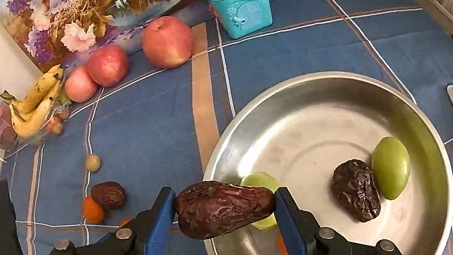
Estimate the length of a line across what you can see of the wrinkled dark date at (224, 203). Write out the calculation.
Physical size ≈ 2.7 cm
Opposite edges: (219, 181), (231, 232)
Size in pixels = √((231 - 219)² + (232 - 181)²) = 52 px
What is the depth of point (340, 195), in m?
0.15
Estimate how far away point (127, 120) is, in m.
0.29
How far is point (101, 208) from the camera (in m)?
0.23
